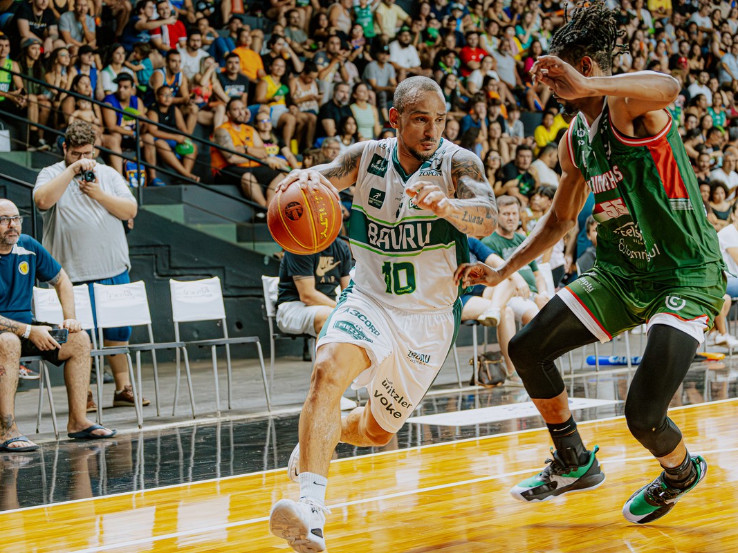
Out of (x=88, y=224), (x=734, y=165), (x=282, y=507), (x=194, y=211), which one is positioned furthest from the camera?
(x=734, y=165)

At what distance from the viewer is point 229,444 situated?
6.06m

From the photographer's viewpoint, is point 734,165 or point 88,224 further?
point 734,165

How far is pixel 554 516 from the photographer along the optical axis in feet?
13.1

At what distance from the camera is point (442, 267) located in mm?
4008

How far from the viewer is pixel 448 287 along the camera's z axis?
13.1 ft

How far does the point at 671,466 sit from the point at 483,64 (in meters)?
11.3

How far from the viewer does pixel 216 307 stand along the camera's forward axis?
7822mm

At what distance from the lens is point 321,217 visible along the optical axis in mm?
3812

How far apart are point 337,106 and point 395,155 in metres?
7.92

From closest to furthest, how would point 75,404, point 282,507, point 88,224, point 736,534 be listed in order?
point 282,507
point 736,534
point 75,404
point 88,224

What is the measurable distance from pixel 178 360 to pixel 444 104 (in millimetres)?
4240

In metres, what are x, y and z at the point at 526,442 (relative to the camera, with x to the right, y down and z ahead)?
(0.97, 1.02, 5.81)

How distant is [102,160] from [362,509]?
6670mm

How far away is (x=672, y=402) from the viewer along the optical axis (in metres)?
7.21

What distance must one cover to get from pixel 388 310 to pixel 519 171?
30.6ft

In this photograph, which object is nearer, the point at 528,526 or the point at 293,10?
the point at 528,526

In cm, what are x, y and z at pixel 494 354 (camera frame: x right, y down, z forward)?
(115, 71, 860)

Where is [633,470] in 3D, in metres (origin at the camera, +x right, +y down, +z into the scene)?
(1.35, 0.99, 4.84)

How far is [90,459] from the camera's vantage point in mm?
5642

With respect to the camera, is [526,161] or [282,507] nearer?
[282,507]

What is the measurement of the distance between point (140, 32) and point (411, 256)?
8067 millimetres

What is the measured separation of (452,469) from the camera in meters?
5.06
